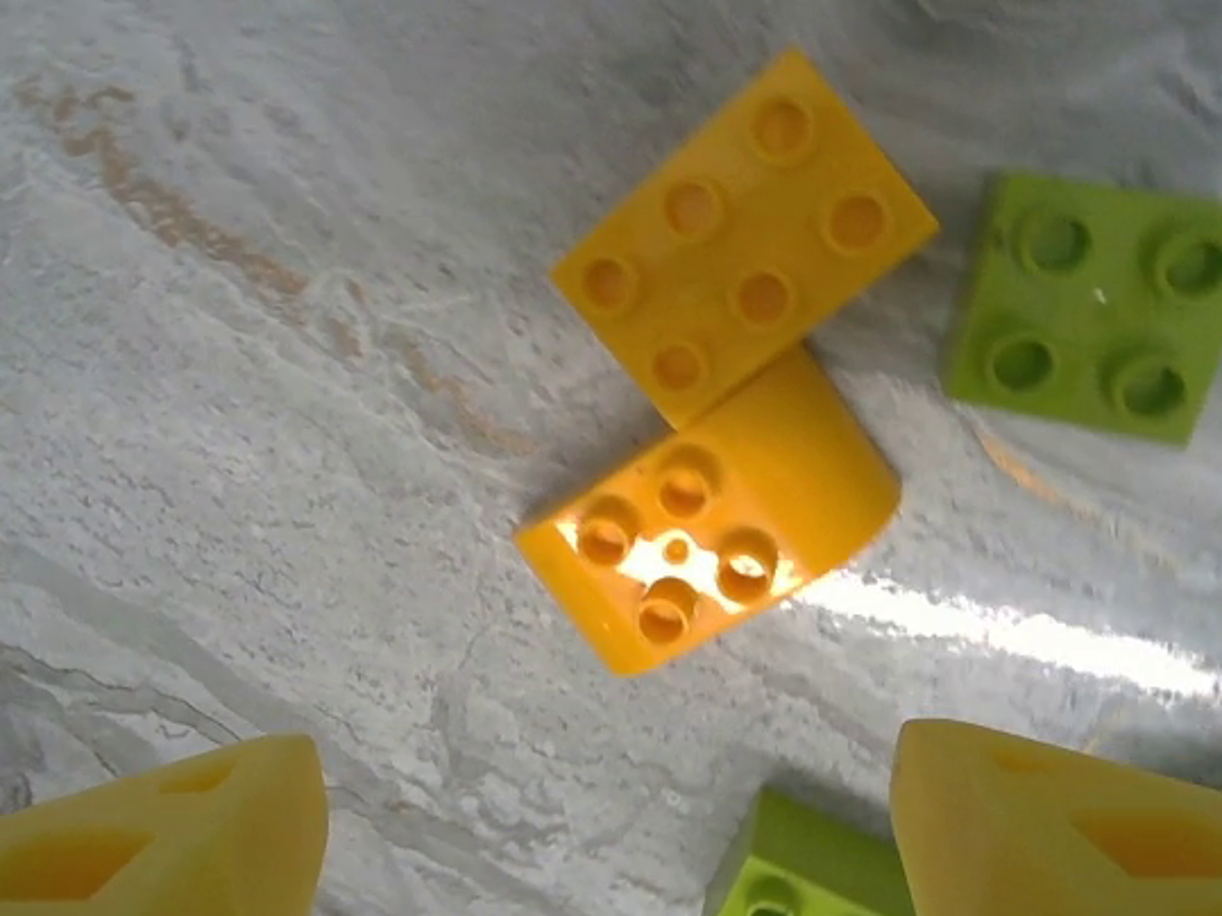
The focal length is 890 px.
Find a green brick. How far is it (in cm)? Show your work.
Position in the image: (1109, 291)
Opposite edges: (1081, 422), (1128, 191)
Span in pixels = sqrt((1128 - 1081)^2 + (422 - 191)^2) = 236 px
Real span ≈ 3.0 cm
Distance = focal length * real span / span in pixels = 890 * 3.0 / 236 = 11.3 cm
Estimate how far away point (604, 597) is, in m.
0.149
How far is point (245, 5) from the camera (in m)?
0.156
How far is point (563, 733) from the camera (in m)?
0.182
